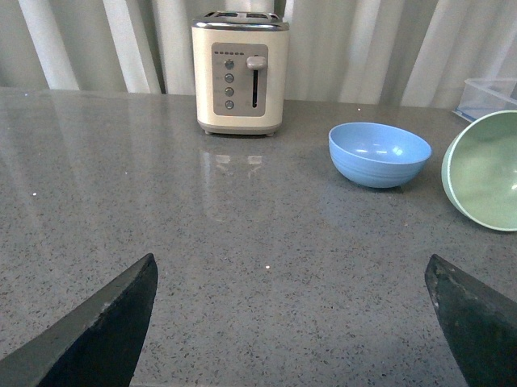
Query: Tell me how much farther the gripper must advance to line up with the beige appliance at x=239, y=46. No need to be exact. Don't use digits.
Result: Four hundred forty-seven millimetres.
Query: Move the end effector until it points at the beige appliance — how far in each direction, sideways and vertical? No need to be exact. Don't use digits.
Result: Left: thirty-six millimetres, up: twenty-seven millimetres.
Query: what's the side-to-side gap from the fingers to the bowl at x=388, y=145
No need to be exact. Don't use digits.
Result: Right: one hundred eighty-seven millimetres.
